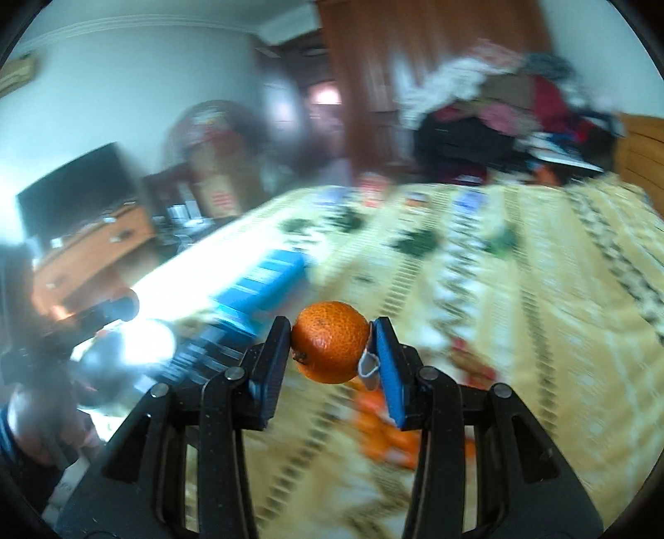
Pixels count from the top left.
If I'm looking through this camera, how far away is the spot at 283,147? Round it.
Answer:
230 cm.
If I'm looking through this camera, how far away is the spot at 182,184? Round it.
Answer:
166 cm.
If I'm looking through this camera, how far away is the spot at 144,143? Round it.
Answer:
134 cm.
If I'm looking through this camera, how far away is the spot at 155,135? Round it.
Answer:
140 cm.
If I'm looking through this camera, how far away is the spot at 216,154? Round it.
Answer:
158 cm.
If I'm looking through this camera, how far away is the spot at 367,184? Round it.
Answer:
99 cm.
